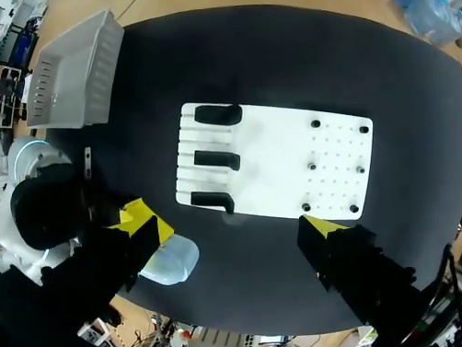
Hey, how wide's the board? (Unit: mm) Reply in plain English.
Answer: About 157 millimetres across.
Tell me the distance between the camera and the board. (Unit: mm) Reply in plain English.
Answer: Approximately 267 millimetres.
